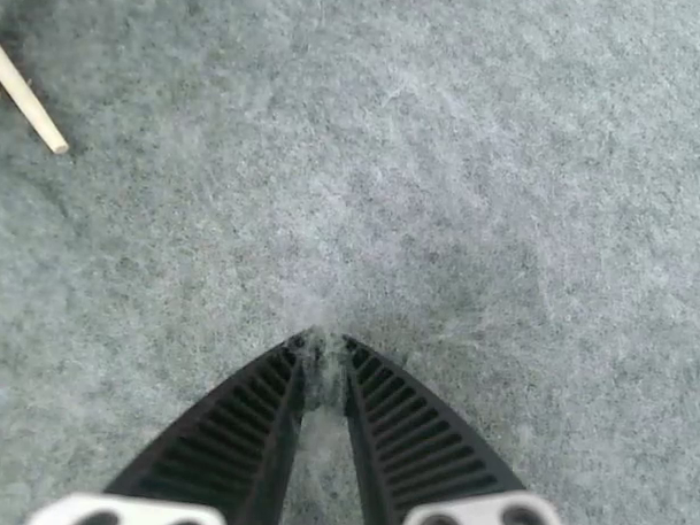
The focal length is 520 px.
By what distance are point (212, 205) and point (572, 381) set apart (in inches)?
5.57

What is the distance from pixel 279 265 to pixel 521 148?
11.4cm

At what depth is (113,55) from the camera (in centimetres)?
16.9

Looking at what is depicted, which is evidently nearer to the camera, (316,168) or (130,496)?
(130,496)

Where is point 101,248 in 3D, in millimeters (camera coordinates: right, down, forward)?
(-71, -4, 152)

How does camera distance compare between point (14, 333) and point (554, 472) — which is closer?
point (14, 333)

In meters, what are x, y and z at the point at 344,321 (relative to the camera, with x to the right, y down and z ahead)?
(-0.002, 0.019, 0.168)

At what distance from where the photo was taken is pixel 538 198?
0.681 feet

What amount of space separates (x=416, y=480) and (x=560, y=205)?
0.16 meters

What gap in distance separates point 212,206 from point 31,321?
0.06m

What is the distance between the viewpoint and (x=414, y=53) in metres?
0.21

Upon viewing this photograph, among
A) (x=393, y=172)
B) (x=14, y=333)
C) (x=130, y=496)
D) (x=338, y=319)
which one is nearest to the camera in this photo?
(x=130, y=496)

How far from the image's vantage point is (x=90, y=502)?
7.2 centimetres

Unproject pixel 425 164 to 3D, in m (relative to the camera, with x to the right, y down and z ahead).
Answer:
(0.029, -0.037, 0.195)

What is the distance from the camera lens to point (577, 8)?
24.8 cm

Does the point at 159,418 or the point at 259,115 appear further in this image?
the point at 259,115

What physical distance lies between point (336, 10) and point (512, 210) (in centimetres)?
10.4

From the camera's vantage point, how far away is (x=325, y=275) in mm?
170

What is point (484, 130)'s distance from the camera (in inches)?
8.22

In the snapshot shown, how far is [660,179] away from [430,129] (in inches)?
4.58

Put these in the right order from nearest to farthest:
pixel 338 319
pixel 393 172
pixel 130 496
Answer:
pixel 130 496, pixel 338 319, pixel 393 172

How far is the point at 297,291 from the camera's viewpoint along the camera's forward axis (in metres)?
0.17

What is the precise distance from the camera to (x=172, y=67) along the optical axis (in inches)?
6.85
